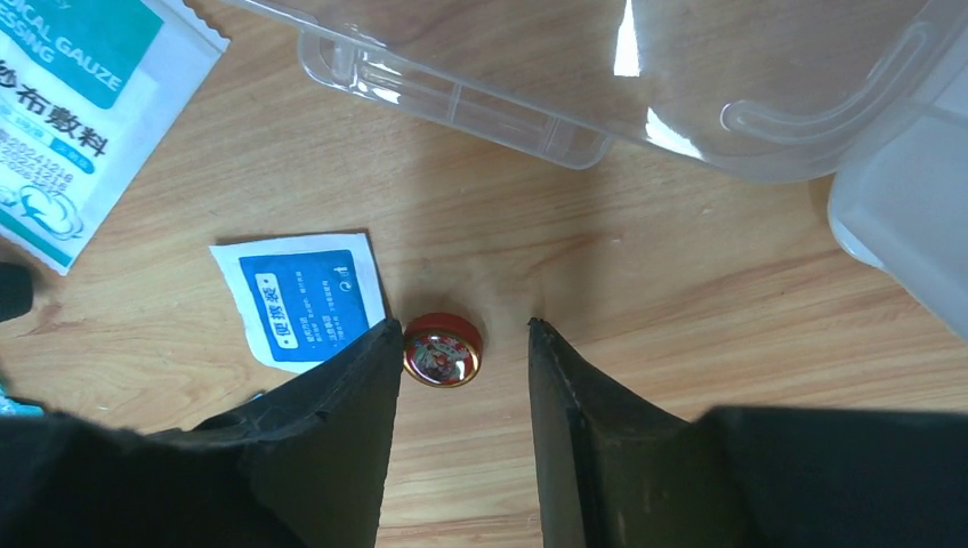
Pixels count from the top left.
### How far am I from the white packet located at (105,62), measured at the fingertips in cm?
11.4 cm

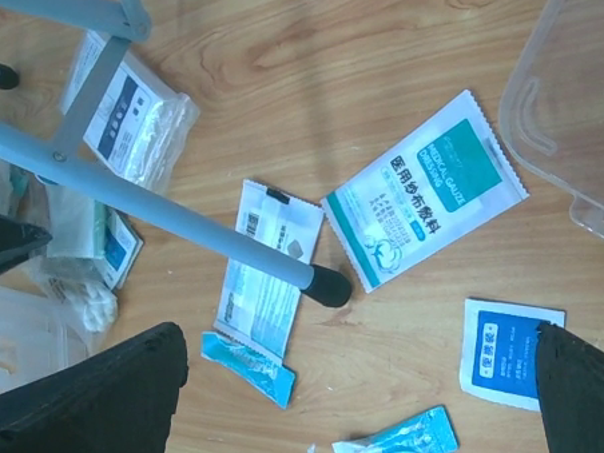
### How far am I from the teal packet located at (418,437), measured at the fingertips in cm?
17.8 cm

